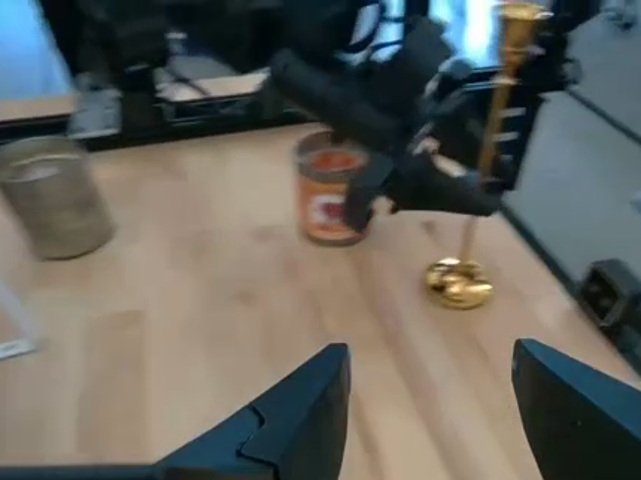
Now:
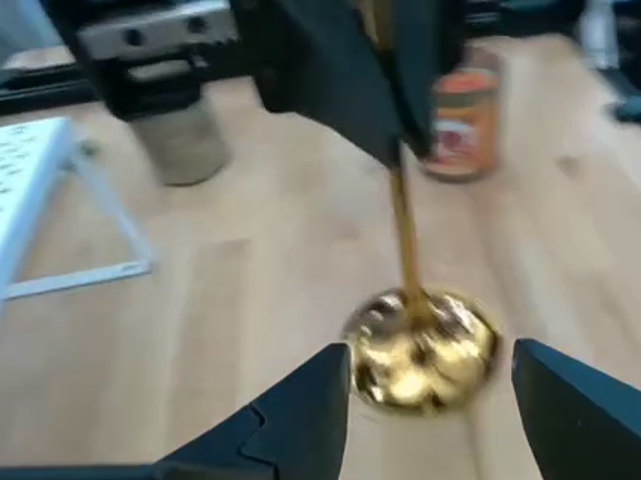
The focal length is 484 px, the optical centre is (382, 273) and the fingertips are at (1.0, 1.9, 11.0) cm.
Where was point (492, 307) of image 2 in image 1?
[381, 351]
